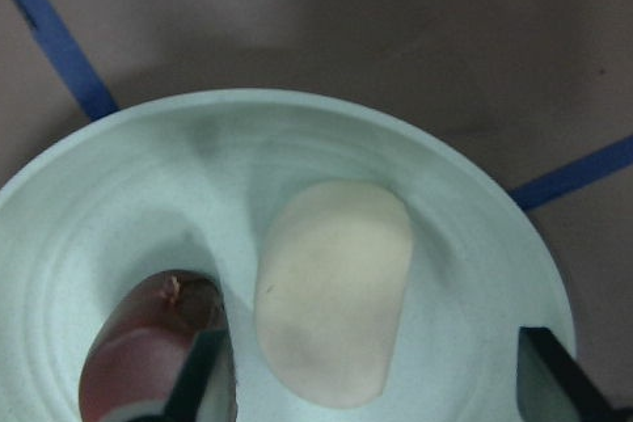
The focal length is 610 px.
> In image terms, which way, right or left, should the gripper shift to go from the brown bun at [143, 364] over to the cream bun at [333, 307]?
Right.
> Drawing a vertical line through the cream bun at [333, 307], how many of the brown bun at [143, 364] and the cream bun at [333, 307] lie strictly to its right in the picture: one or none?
None.
